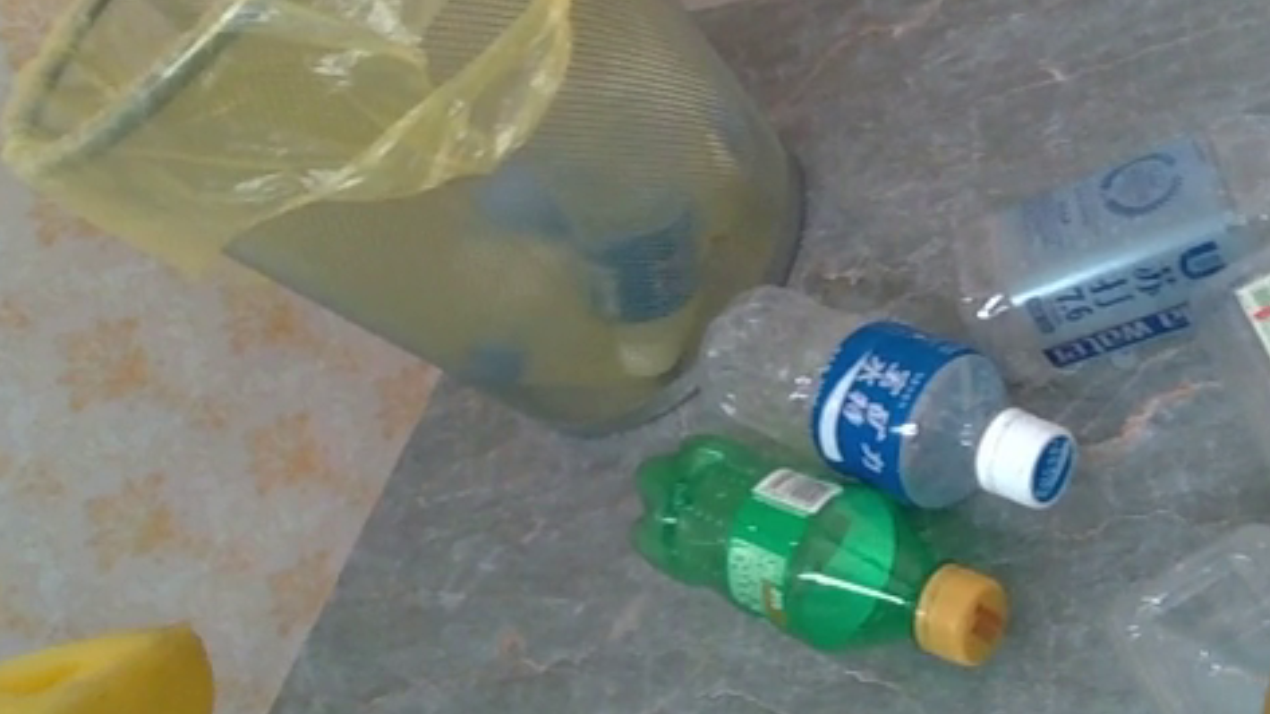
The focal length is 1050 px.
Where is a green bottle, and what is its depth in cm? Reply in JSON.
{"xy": [809, 551], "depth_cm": 36.7}
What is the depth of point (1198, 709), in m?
0.272
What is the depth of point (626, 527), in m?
0.508
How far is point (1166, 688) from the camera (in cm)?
28.1
